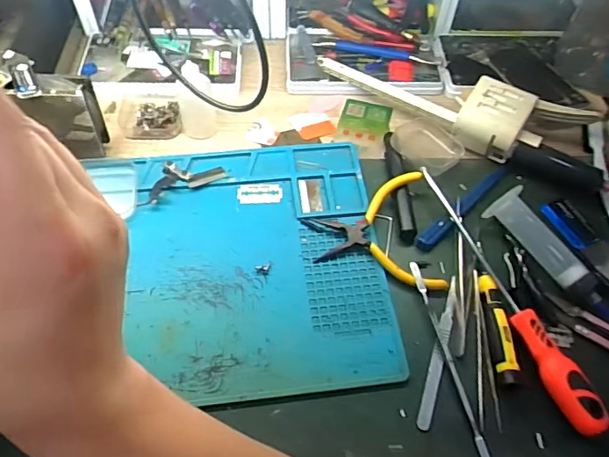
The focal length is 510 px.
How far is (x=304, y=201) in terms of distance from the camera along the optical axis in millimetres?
490

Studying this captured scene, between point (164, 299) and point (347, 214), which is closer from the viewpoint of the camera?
point (164, 299)

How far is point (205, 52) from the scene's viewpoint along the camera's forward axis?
1.998 feet

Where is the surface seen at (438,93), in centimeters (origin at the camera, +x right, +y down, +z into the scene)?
(15.6, -15.7, 59.8)

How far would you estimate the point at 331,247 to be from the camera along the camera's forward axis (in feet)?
1.50

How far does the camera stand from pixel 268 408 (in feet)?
1.26

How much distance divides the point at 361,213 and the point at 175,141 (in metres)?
0.21

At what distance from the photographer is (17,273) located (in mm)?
163

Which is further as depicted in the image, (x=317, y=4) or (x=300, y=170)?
(x=317, y=4)

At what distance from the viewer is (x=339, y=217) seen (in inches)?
18.79

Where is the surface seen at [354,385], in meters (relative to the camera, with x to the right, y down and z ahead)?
(0.038, 0.119, 0.389)

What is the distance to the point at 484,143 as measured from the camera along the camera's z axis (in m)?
0.51

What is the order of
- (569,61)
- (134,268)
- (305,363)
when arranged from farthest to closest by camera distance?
(569,61), (134,268), (305,363)

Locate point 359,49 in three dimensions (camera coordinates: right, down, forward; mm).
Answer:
(65, -211, 604)

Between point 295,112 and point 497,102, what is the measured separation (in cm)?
21.1

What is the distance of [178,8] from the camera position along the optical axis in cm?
64.5

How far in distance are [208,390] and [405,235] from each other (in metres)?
0.22

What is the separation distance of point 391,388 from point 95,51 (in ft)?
1.65

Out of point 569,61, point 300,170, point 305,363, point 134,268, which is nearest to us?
point 305,363

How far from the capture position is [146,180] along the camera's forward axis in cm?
49.3

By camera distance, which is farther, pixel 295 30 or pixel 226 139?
pixel 295 30

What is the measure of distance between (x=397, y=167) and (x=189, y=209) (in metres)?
0.20

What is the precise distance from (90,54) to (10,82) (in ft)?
0.60
